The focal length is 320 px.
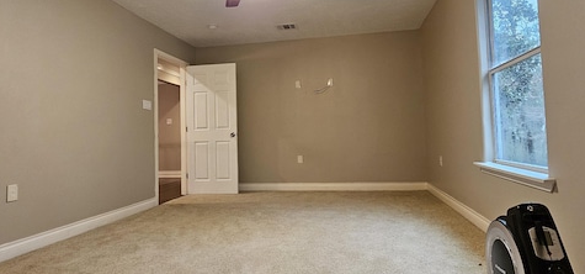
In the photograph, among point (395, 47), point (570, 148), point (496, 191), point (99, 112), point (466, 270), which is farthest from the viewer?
point (395, 47)

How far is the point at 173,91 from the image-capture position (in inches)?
291

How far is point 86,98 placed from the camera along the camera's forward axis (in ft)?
9.76

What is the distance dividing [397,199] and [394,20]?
231 centimetres

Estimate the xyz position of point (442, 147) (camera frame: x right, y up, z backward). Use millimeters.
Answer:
(1758, -116, -3688)

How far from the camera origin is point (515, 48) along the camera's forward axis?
2032 mm

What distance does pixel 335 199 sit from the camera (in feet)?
13.2

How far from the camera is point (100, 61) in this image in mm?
3135

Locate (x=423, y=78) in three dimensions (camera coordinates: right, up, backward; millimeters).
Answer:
(1864, 841, -4460)

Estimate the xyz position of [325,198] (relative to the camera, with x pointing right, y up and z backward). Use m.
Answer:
(0.43, -0.78, -4.11)

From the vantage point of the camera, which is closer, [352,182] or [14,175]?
[14,175]

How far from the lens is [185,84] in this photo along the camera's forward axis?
482 cm

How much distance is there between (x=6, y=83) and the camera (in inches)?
89.6

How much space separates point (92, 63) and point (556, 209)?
3.71 meters

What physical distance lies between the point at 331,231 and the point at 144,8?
3077mm

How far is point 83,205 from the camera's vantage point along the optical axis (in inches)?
114

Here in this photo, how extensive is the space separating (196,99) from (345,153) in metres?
2.38

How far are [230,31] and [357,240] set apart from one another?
3.24 meters

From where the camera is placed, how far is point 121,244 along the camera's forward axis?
2.48 metres

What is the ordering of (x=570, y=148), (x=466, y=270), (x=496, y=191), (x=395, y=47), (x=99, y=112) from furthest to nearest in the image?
1. (x=395, y=47)
2. (x=99, y=112)
3. (x=496, y=191)
4. (x=466, y=270)
5. (x=570, y=148)

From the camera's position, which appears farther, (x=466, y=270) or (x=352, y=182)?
(x=352, y=182)

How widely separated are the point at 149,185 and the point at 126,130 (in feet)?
2.56

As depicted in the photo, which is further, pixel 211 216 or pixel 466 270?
pixel 211 216
